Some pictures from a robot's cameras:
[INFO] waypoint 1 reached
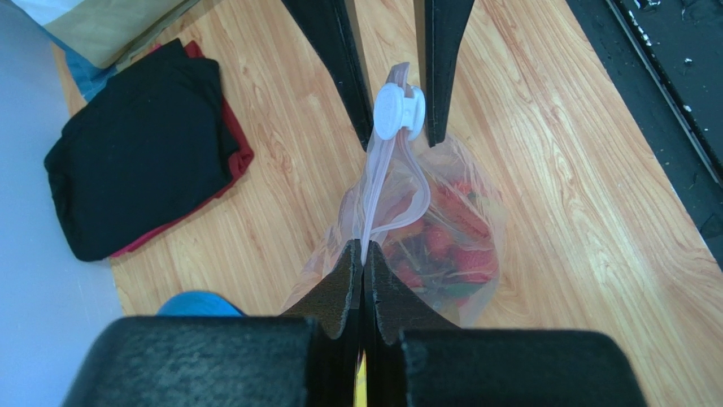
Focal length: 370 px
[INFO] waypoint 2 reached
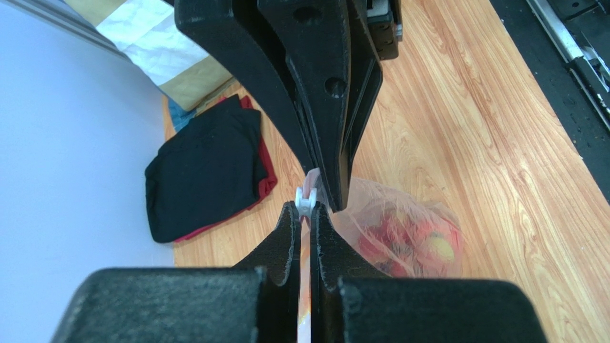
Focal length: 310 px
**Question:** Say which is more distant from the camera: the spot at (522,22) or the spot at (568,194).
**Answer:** The spot at (522,22).

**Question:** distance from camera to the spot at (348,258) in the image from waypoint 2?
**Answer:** 8.4 centimeters.

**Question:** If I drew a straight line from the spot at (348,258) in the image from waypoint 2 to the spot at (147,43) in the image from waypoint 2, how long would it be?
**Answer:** 60.3 centimeters.

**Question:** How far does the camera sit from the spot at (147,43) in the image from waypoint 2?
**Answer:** 54.3 centimeters.

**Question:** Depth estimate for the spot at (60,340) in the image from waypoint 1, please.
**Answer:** 46.5 centimeters.

